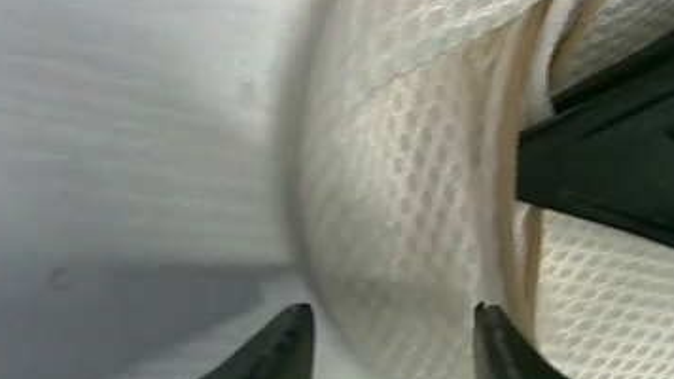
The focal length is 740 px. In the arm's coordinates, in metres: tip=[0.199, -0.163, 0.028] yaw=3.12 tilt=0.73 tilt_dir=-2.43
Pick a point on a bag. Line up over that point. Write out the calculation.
Bag: at (432, 173)
Spot straight below the gripper: (361, 284)
Error right in the picture ~ 0.014 m
Error up in the picture ~ 0.025 m
Picture right, in the arm's axes = (cos(yaw), sin(yaw)) = (cos(3.12), sin(3.12)) = (-1.000, 0.022)
Picture up, in the arm's axes = (-sin(yaw), cos(yaw)) = (-0.022, -1.000)
Move = error right * picture right + error up * picture up = 0.014 * (-1.000, 0.022) + 0.025 * (-0.022, -1.000) = (-0.015, -0.025) m
Goal = tip + move = (0.199, -0.163) + (-0.015, -0.025) = (0.184, -0.188) m
Length of the move = sqrt((-0.015)**2 + (-0.025)**2) = 0.029 m
Lined up to begin with (within 0.02 m)? 0.029 >= 0.02, so no
